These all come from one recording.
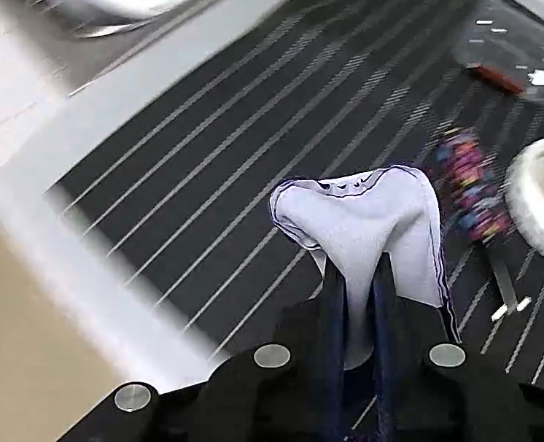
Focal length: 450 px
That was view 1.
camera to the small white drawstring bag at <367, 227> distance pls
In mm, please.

approx. 111 mm

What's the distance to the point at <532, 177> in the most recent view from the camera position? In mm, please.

approx. 268 mm

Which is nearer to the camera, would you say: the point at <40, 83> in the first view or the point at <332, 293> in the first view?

the point at <332, 293> in the first view

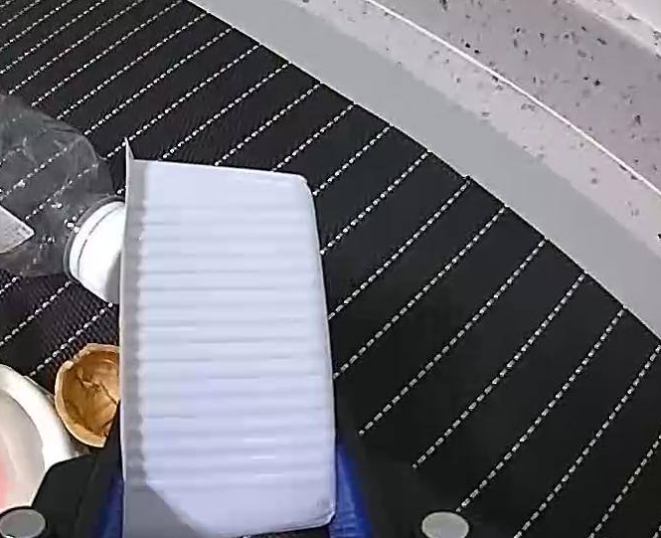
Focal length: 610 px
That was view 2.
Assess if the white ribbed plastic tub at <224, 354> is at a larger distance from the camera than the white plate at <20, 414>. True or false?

false

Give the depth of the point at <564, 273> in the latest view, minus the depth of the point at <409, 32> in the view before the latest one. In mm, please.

-118 mm

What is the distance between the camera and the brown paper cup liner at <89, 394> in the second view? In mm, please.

approx. 189 mm

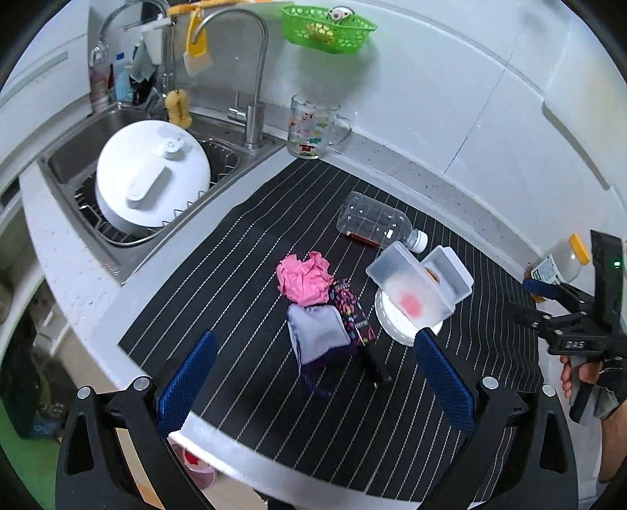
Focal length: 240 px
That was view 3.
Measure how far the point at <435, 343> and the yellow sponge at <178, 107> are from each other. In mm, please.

approx. 538 mm

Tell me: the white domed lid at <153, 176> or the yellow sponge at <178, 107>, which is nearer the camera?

the white domed lid

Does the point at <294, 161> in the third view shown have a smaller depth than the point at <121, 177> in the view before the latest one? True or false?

false

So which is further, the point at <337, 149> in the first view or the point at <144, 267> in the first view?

the point at <337, 149> in the first view

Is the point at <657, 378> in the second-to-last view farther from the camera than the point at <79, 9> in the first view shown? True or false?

false

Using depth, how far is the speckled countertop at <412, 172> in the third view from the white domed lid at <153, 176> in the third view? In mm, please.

approx. 462 mm

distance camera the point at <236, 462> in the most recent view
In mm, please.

approx. 161 mm

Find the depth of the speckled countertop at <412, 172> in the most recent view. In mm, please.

approx. 427 mm

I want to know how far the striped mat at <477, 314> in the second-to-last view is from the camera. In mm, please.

approx. 214 mm

